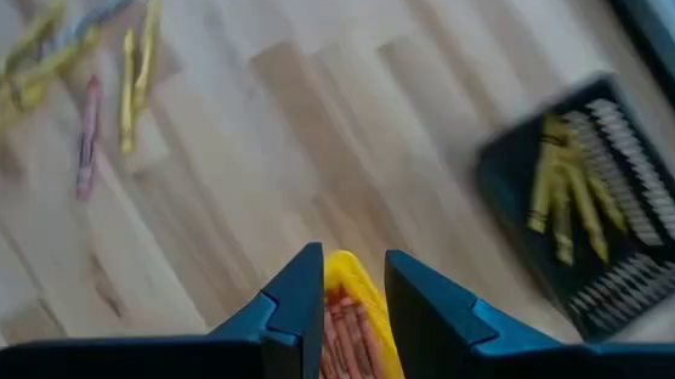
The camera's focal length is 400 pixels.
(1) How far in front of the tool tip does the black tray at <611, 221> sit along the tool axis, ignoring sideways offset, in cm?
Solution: About 18.7 cm
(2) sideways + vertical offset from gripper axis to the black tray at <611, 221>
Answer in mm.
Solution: 214 mm right and 72 mm down
